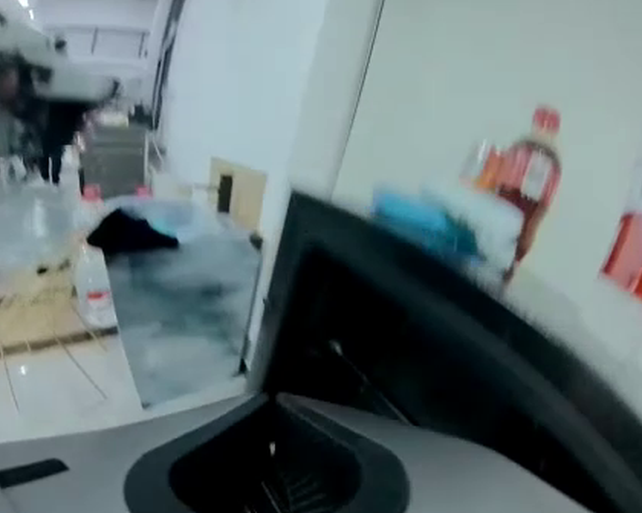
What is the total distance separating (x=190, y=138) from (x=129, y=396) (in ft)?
5.342

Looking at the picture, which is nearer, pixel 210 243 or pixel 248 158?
pixel 210 243

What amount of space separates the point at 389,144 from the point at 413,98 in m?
0.160

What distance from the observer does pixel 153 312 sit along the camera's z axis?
0.594m

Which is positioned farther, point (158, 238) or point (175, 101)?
point (175, 101)

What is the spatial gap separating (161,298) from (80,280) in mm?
695

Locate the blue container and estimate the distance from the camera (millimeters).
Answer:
(434, 225), 185 millimeters

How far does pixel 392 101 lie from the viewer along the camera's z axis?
27.21 inches

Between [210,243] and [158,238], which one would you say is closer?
[158,238]

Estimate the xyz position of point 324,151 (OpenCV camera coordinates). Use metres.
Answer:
(0.021, -0.371, 0.808)

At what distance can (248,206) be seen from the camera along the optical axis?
0.870m

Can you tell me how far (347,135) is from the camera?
827 mm

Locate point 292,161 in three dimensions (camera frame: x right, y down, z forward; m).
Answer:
(-0.085, -0.313, 0.737)

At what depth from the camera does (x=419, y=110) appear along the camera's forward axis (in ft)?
2.099

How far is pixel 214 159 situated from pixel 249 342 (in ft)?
3.183

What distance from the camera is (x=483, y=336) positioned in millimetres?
93

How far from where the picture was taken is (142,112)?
2.098m

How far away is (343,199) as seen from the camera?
866 millimetres

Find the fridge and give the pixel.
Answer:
(445, 350)
